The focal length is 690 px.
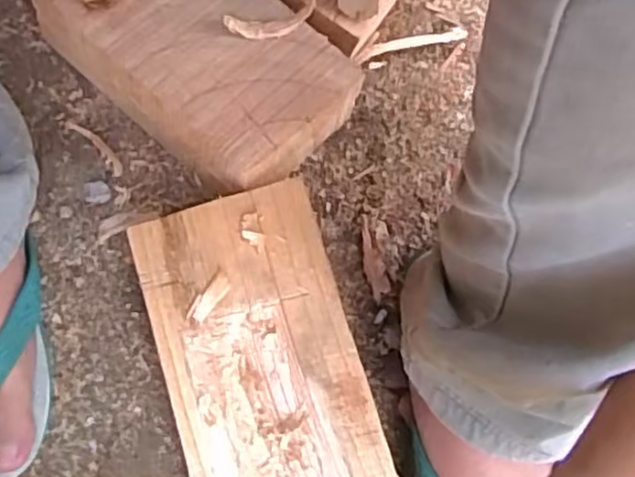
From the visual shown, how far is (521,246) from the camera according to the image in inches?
10.53

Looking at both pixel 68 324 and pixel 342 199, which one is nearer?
pixel 68 324

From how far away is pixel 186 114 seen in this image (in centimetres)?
44.6

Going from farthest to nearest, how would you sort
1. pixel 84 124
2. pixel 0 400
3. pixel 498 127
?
pixel 84 124 > pixel 0 400 > pixel 498 127

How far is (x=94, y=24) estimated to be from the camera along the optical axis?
45.9cm

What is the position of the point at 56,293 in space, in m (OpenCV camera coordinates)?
(-0.180, 0.038, 0.463)

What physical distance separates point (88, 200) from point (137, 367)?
0.125 m

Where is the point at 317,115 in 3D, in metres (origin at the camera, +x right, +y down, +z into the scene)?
(-0.001, -0.081, 0.467)

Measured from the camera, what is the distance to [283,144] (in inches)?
17.88

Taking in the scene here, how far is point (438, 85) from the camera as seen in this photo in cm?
56.2

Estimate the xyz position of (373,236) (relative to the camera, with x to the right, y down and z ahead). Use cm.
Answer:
(4.1, -0.1, 50.9)

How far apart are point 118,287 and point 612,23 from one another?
384 mm

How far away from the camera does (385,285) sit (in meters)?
0.499

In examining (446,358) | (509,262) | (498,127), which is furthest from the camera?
(446,358)

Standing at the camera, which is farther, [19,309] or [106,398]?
[106,398]

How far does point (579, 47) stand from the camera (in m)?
0.167

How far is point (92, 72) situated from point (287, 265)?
0.204 meters

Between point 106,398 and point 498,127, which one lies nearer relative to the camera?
point 498,127

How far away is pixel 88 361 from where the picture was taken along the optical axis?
0.454 meters

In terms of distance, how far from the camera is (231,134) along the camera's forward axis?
446mm

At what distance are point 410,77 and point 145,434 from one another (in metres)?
0.338

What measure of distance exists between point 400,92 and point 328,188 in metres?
0.101

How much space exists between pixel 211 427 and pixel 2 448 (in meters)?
0.127
